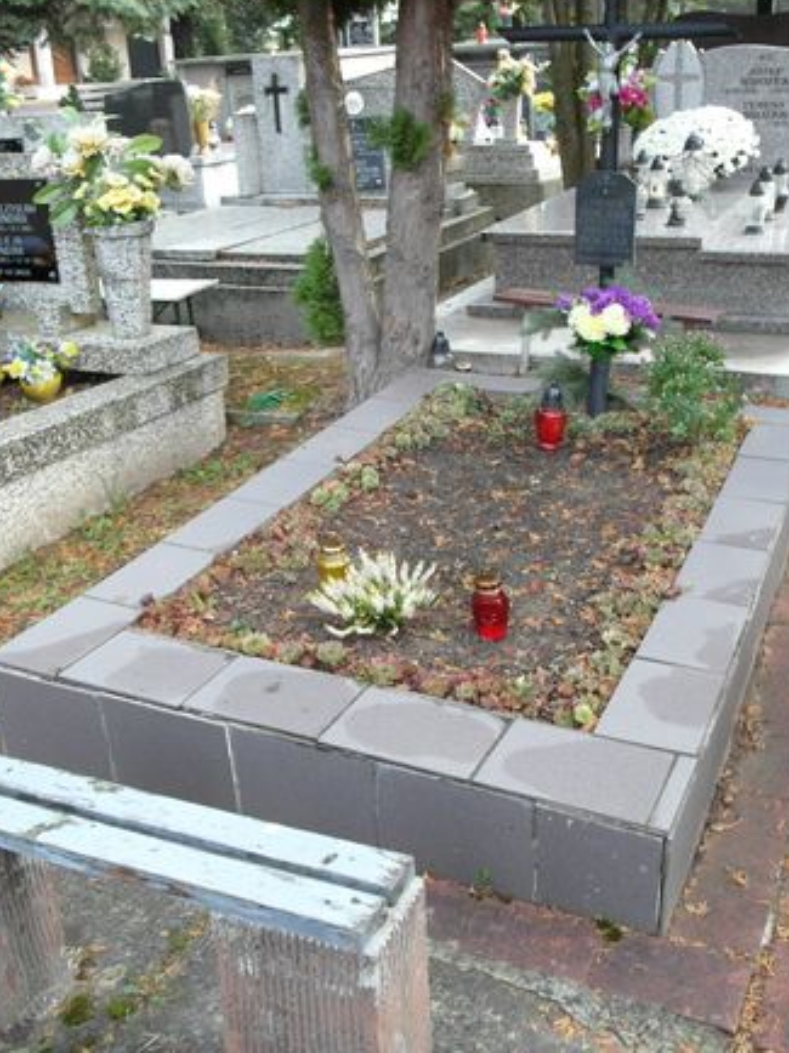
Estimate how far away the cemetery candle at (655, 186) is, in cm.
573.0
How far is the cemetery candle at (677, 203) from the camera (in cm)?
521.0
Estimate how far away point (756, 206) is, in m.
5.14
